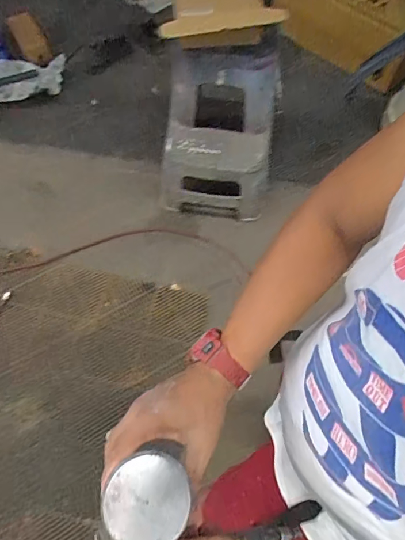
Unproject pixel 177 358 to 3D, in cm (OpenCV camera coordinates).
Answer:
(-9.1, 32.2, 153.2)

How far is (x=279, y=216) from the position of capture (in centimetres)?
182.6

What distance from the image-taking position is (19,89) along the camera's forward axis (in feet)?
6.37

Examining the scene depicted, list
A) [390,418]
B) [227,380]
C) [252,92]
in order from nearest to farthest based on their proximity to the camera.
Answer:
[390,418]
[227,380]
[252,92]

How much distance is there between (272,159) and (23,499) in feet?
4.75

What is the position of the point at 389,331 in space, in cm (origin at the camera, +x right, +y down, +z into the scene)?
(13.5, 4.5, 30.3)

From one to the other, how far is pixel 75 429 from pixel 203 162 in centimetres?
104.0

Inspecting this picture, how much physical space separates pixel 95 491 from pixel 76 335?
51.0cm

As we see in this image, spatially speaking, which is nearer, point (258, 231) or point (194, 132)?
point (194, 132)

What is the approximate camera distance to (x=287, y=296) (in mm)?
462

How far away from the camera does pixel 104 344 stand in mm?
1515

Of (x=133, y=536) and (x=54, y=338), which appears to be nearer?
(x=133, y=536)

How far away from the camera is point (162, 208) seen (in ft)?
5.49

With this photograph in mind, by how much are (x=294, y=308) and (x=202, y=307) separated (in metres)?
1.14

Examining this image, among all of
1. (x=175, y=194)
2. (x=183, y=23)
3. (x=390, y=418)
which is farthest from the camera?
(x=175, y=194)

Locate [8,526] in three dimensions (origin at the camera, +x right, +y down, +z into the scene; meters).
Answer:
(-0.576, 0.761, 1.246)

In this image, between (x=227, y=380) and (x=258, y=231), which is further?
(x=258, y=231)

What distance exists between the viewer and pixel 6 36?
2152 mm

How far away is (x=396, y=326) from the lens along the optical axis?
29.4cm

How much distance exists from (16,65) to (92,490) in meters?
2.04

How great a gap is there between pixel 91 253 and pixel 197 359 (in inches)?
47.02

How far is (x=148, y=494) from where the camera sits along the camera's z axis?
372 mm

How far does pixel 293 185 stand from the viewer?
182.1cm
